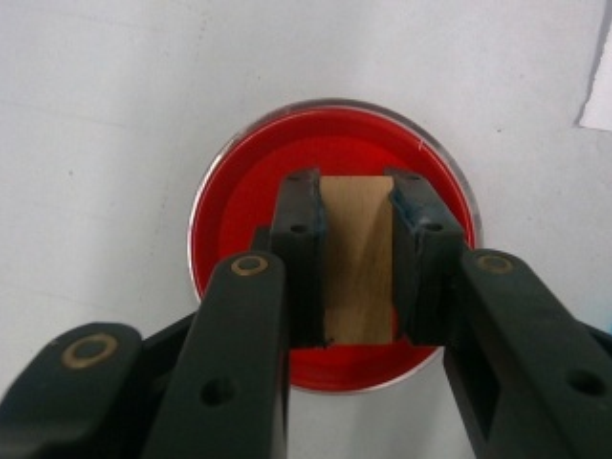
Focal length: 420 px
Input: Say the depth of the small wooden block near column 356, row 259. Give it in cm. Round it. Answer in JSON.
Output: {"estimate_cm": 9}
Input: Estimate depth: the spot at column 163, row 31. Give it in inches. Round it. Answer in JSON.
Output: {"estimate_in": 5}
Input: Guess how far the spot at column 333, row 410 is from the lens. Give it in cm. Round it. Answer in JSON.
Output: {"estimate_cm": 13}
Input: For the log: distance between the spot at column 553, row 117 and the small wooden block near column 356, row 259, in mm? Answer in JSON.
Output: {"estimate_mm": 69}
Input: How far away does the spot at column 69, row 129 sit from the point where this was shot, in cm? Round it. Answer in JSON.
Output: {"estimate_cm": 14}
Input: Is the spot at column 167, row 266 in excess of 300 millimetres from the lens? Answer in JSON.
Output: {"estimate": false}
